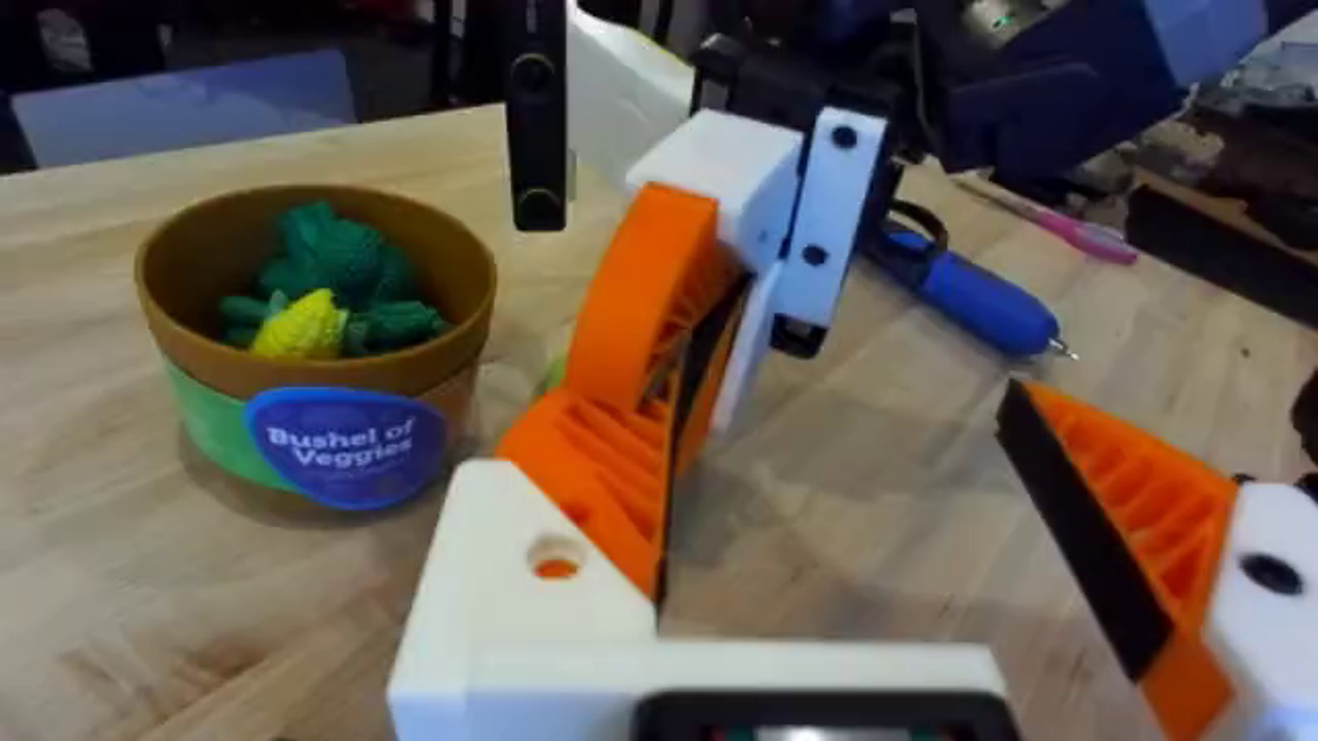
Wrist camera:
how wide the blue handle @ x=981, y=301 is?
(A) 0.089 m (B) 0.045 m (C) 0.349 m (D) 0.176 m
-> (B)
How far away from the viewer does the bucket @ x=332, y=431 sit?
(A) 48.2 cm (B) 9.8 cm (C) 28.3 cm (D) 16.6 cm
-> (C)
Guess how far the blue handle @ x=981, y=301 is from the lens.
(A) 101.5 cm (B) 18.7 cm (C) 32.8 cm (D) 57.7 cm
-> (D)
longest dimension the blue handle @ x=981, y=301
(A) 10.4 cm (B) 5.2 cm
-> (A)
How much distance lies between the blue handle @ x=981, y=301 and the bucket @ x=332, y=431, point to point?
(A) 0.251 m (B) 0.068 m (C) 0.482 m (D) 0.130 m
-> (C)
